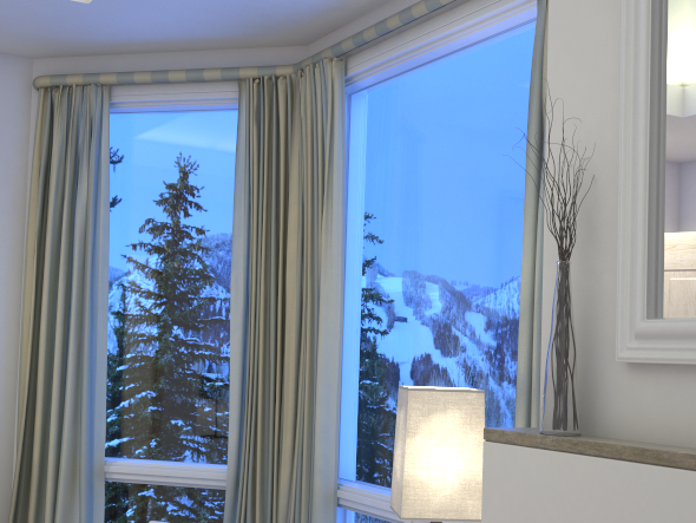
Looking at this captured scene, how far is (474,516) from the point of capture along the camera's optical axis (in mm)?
2519

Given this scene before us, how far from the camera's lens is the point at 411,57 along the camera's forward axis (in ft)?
11.6

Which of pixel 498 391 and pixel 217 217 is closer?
pixel 498 391

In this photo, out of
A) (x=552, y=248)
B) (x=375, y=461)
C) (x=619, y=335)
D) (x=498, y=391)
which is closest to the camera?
(x=619, y=335)

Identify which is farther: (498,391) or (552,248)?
(498,391)

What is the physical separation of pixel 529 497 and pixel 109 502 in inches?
100

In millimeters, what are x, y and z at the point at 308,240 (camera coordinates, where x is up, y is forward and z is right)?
(79, 3916, -149)

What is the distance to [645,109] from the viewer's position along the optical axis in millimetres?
1986

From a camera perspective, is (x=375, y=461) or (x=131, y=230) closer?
(x=375, y=461)

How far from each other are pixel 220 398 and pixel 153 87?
1300 millimetres

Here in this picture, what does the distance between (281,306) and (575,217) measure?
6.81 ft

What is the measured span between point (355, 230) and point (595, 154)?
1806 millimetres

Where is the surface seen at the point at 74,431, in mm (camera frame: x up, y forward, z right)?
(-690, 4184, -1109)

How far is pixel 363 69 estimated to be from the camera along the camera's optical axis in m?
3.75

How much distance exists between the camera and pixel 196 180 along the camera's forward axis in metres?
4.30

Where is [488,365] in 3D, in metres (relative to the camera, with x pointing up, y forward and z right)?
(-0.31, 3.14, 0.42)

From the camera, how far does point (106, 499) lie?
4.20 metres

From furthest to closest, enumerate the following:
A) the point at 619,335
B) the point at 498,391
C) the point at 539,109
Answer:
the point at 498,391
the point at 539,109
the point at 619,335

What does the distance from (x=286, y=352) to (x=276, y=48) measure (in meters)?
1.22

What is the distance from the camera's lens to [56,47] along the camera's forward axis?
4.28 m

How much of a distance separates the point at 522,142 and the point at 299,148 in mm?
1189

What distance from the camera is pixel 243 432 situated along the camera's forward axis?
13.2 ft

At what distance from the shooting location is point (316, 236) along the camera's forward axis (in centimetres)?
389
